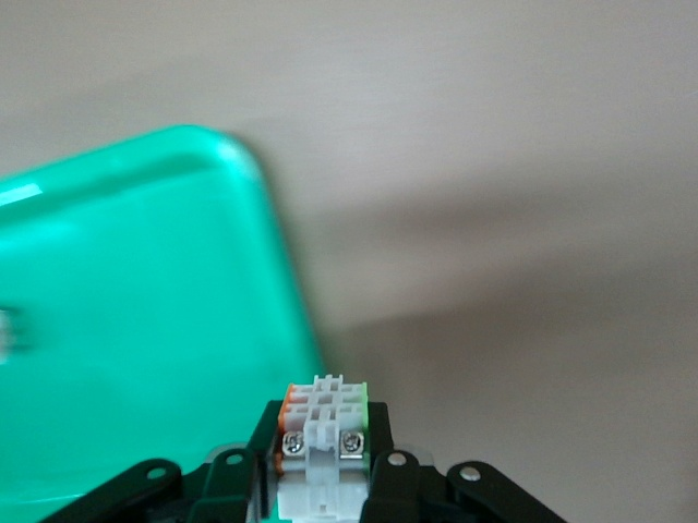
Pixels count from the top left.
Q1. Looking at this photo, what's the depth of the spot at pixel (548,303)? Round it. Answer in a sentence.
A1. The camera is separated from the spot at pixel (548,303) by 25 cm.

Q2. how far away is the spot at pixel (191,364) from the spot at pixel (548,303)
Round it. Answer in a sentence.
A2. Taking depth into account, the spot at pixel (548,303) and the spot at pixel (191,364) are 24 cm apart.

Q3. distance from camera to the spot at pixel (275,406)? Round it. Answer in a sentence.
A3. The spot at pixel (275,406) sits 15 cm from the camera.

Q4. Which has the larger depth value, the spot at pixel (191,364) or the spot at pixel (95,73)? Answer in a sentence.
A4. Of the spot at pixel (191,364) and the spot at pixel (95,73), the one farther from the camera is the spot at pixel (191,364).

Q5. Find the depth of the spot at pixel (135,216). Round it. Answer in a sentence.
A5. In camera coordinates, the spot at pixel (135,216) has a depth of 27 cm.

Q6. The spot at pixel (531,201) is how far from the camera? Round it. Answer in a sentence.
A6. The camera is separated from the spot at pixel (531,201) by 24 cm.

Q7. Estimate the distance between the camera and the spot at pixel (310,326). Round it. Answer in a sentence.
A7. The distance from the camera to the spot at pixel (310,326) is 26 cm.

